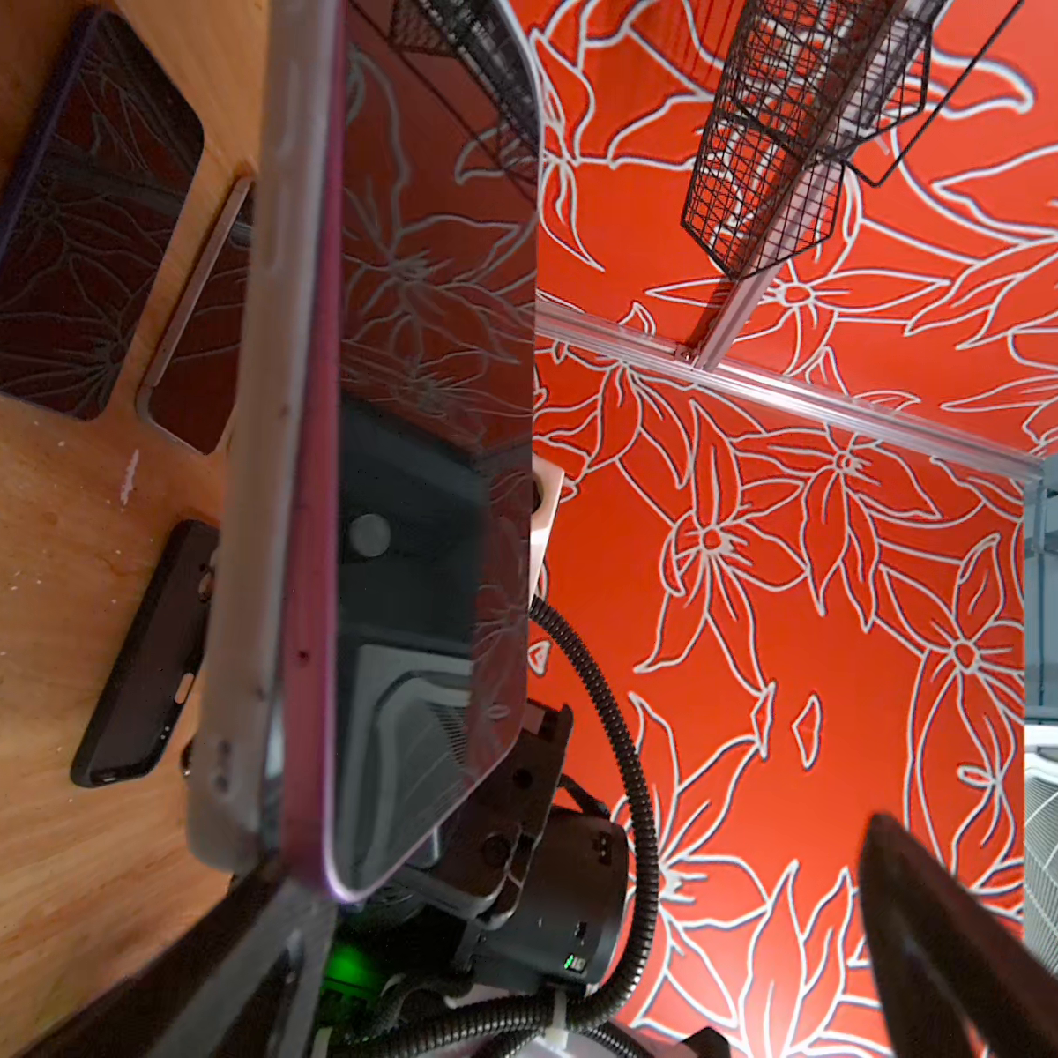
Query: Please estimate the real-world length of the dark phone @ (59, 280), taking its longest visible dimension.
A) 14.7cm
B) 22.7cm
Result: A) 14.7cm
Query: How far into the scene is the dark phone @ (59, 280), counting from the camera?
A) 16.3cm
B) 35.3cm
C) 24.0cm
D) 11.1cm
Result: C) 24.0cm
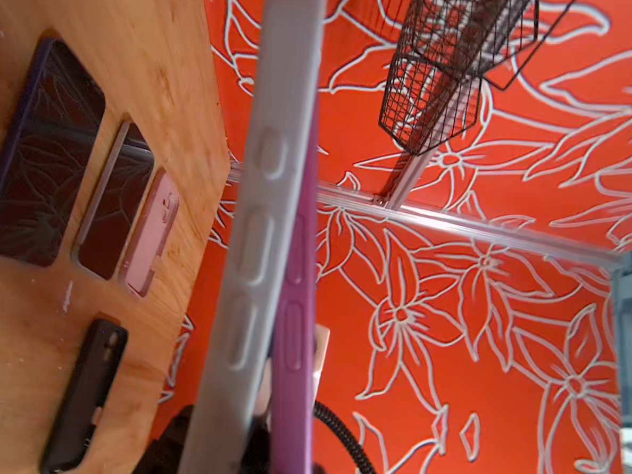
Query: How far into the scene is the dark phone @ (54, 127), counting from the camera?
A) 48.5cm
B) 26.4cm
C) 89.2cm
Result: B) 26.4cm
